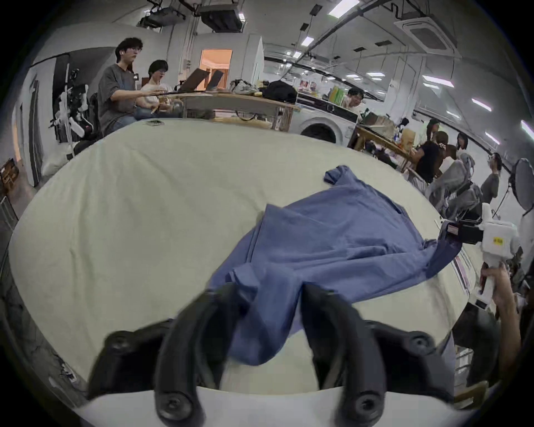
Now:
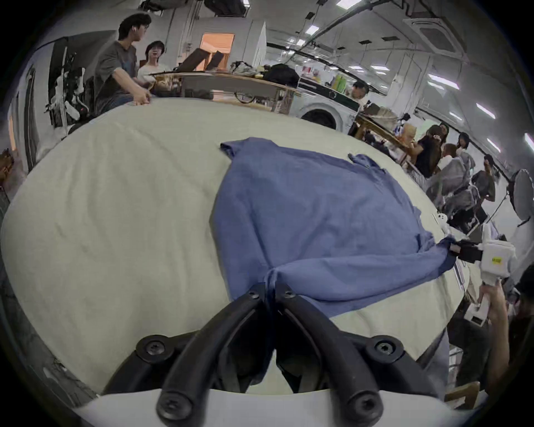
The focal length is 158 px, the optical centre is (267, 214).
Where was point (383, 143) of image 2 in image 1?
[383, 151]
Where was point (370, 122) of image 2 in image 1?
[368, 132]
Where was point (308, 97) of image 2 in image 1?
[307, 112]
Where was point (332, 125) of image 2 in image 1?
[331, 138]
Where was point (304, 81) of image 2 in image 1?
[302, 96]
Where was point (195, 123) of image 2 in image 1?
[198, 148]
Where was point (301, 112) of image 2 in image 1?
[301, 127]
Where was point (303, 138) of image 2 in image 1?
[302, 158]
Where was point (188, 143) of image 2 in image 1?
[192, 170]
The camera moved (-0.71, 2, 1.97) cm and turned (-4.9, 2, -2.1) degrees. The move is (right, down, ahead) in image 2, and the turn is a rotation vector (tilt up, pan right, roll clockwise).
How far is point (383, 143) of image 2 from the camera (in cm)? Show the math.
In image 1: (383, 151)
Lens distortion: too large to triangulate
Estimated depth ≈ 317.8 cm
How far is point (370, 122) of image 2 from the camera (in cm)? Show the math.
In image 1: (368, 132)
Lens distortion: too large to triangulate
Estimated depth ≈ 105.7 cm
